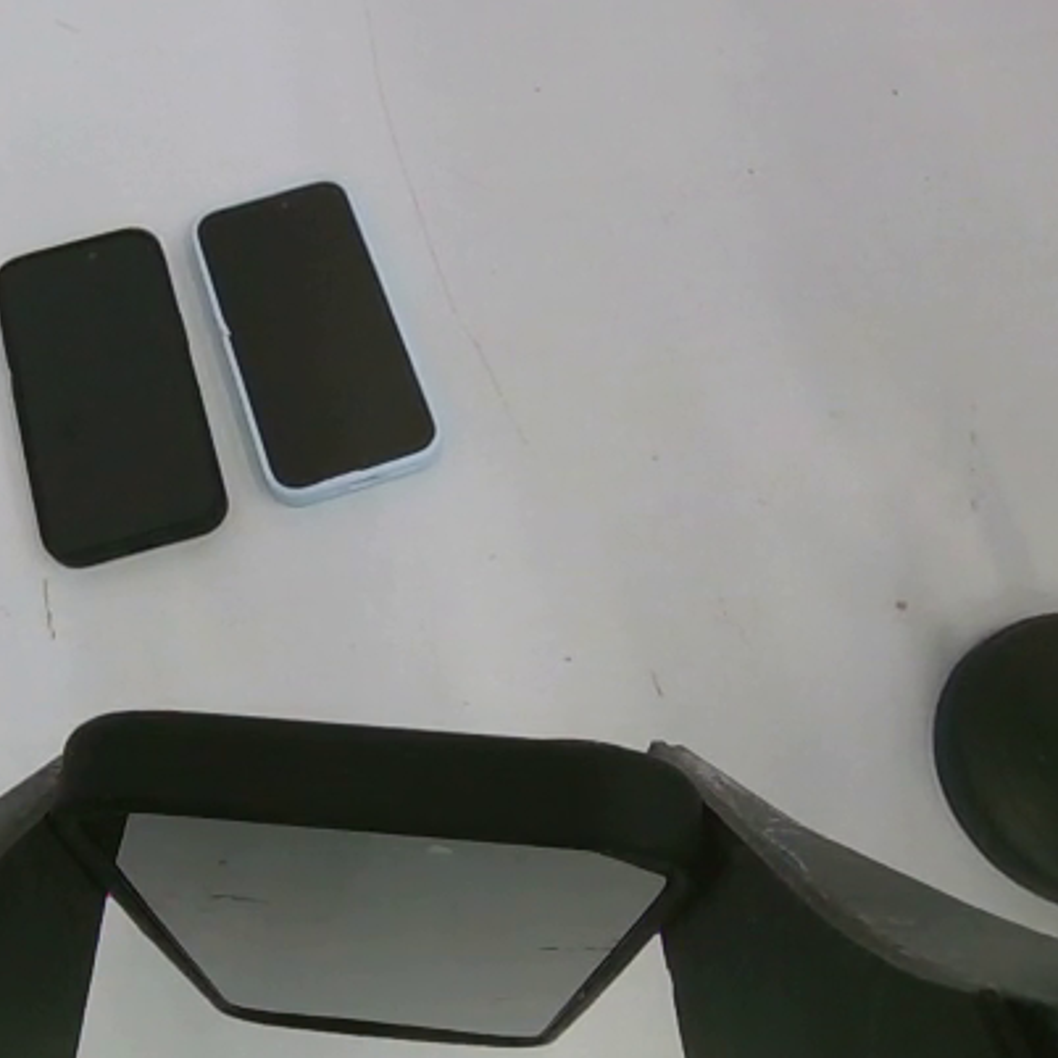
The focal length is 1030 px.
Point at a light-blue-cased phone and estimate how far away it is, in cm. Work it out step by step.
Pixel: (317, 343)
Edge pixels: (234, 359), (390, 310)
Apparent span = √((390 − 234)² + (359 − 310)²) = 164 px
Real span ≈ 6.9 cm
Distance = focal length × real span ÷ apparent span = 1030 × 6.9 ÷ 164 = 43.3 cm
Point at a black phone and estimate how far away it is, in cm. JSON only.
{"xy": [390, 914], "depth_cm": 13.6}
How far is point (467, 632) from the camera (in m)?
0.403
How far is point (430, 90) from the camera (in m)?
0.491
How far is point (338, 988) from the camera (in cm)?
18.5
